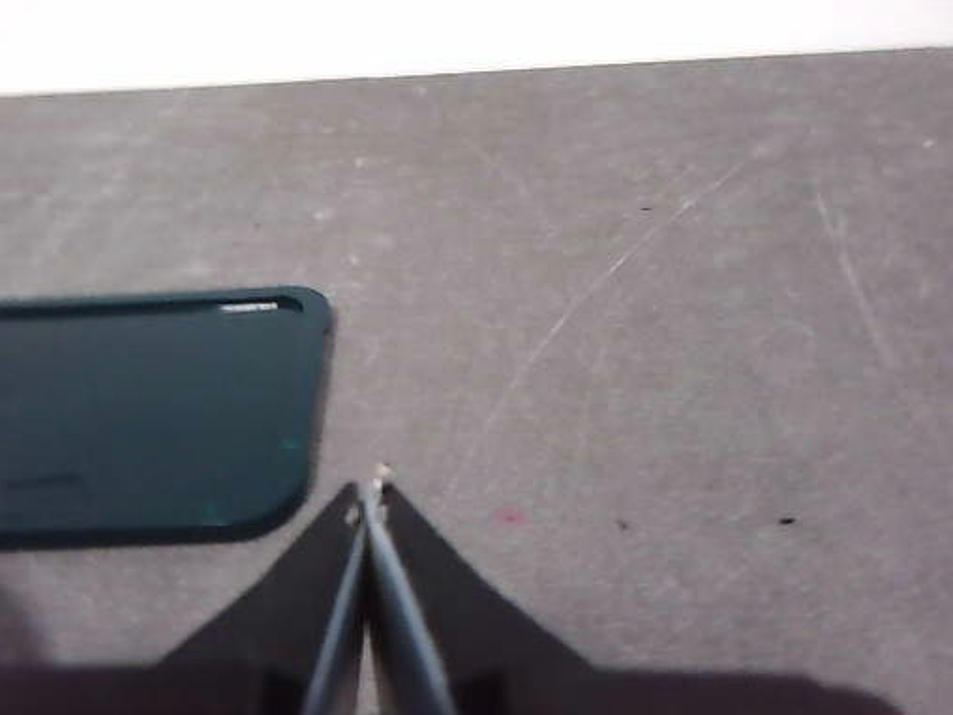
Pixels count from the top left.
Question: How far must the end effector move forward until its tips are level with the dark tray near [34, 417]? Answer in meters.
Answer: Estimated 0.206 m.

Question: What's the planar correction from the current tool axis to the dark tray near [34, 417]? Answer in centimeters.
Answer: The gripper should go 13.6 cm to the left and 8.2 cm down.

